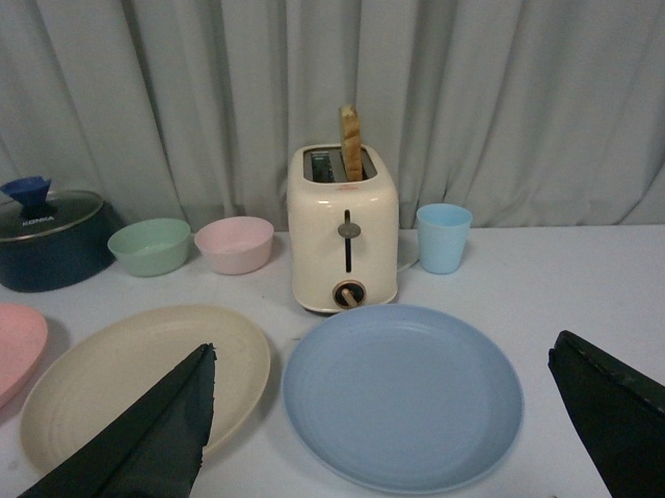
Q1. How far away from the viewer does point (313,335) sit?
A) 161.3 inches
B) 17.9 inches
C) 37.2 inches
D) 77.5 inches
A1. B)

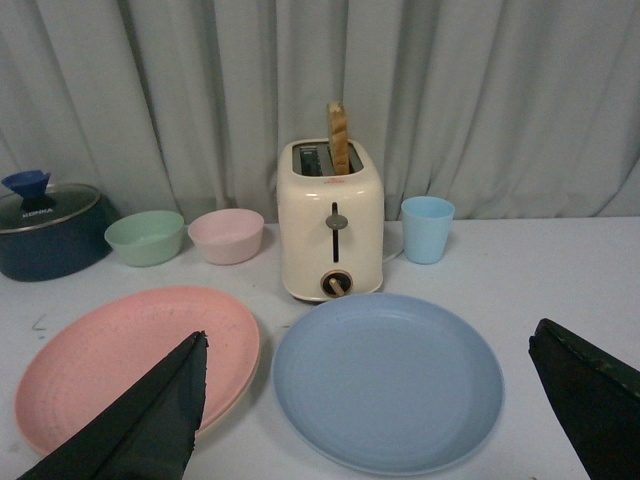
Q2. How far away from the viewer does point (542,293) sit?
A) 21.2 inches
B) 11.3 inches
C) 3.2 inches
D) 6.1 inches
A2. A)

